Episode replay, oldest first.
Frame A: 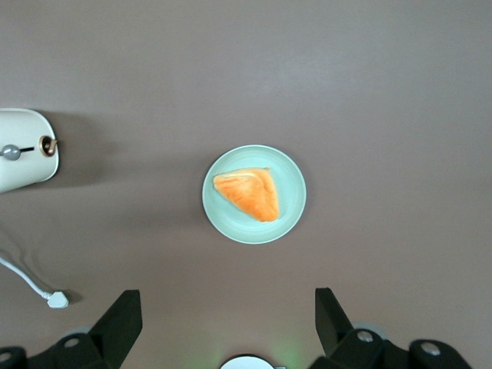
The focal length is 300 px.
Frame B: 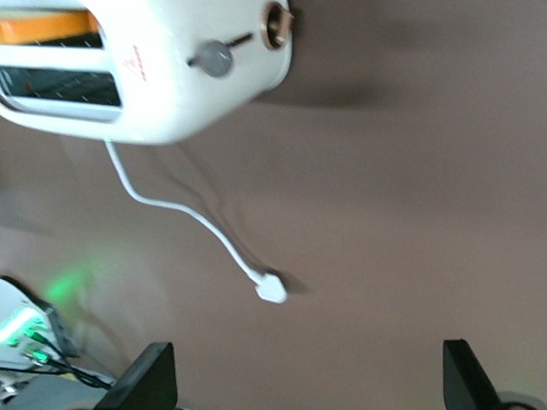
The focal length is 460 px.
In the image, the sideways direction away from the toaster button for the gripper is right.
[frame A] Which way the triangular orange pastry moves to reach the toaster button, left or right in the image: left.
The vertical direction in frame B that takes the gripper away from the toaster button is down.
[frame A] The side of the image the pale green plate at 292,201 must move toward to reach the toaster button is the left.
